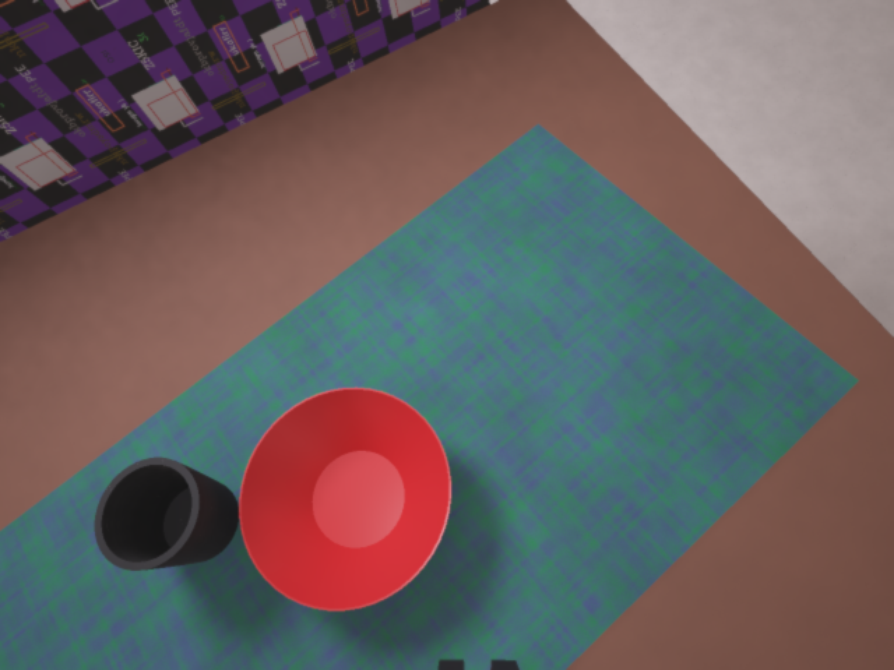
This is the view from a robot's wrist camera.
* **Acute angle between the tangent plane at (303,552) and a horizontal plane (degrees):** 46
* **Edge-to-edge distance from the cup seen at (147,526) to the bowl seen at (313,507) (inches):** 0.6
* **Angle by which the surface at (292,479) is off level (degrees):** 46
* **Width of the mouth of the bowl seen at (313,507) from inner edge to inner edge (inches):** 5.3
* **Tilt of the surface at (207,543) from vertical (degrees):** 5
